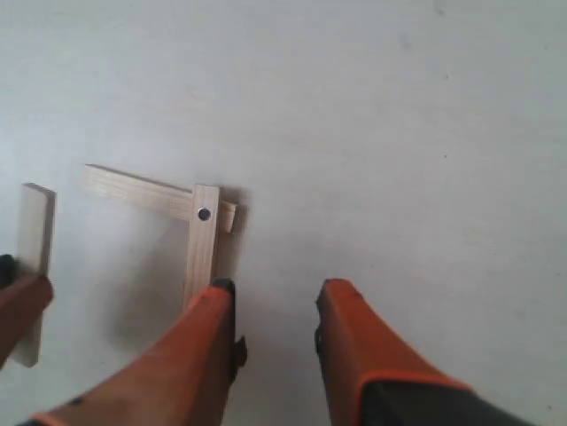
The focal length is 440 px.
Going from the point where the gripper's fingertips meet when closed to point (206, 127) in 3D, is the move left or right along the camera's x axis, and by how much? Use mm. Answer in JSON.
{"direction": "left", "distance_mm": 48}

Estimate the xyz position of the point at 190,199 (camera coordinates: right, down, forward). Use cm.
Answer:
(-6.0, 0.3, 28.4)

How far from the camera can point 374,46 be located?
26.2 centimetres

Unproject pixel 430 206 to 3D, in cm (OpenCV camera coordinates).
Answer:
(8.7, 0.7, 25.8)

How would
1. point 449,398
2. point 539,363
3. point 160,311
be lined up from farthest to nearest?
1. point 160,311
2. point 539,363
3. point 449,398

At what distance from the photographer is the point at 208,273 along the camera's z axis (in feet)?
0.90

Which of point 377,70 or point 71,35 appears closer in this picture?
point 377,70

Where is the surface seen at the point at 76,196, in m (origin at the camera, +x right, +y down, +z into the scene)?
(-0.142, 0.002, 0.303)

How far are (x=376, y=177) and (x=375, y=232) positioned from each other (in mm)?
33

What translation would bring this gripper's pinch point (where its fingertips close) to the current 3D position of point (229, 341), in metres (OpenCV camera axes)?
(-0.012, 0.004, -0.014)

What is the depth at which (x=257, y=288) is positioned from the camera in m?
0.28

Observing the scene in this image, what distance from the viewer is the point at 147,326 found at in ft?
0.97

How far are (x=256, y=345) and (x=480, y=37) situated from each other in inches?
8.98

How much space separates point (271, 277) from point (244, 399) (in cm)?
8.1

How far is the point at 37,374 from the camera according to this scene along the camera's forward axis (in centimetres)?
31.2

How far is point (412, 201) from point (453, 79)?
74mm

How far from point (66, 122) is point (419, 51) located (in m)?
0.24

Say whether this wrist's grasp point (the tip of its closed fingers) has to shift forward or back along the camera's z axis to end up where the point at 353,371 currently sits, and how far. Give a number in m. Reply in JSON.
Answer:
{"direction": "back", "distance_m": 0.039}

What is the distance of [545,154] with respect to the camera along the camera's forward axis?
9.63 inches

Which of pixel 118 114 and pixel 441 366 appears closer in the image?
pixel 441 366

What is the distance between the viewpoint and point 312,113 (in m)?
0.27

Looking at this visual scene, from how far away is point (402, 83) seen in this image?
0.851ft

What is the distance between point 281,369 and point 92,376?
133mm

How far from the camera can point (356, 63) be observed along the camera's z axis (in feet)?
0.87

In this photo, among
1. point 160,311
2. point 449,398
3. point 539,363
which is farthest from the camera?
point 160,311

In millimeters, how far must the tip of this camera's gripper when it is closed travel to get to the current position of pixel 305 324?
162
